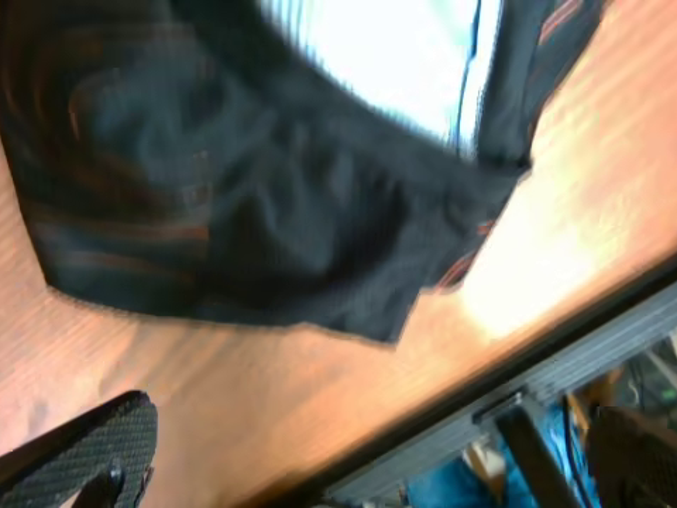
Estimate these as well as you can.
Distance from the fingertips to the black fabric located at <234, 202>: 4 inches.
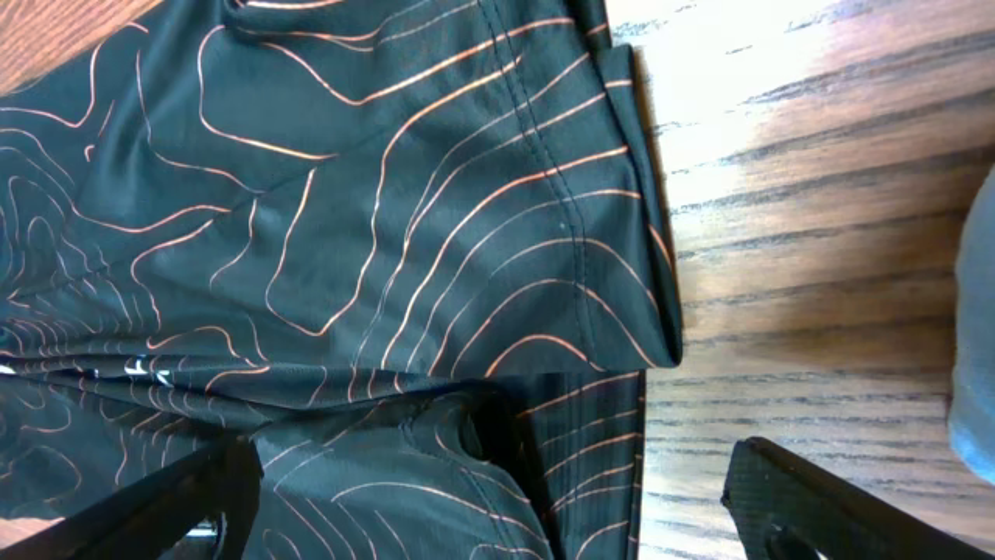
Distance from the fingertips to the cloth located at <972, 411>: 3 inches.
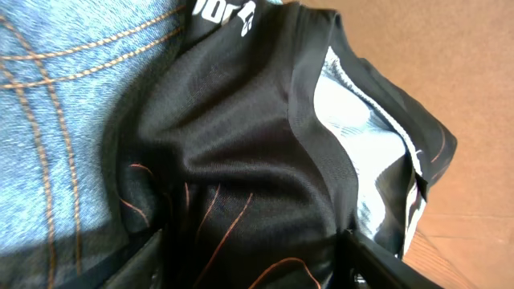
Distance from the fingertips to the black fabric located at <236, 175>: 1 inch.
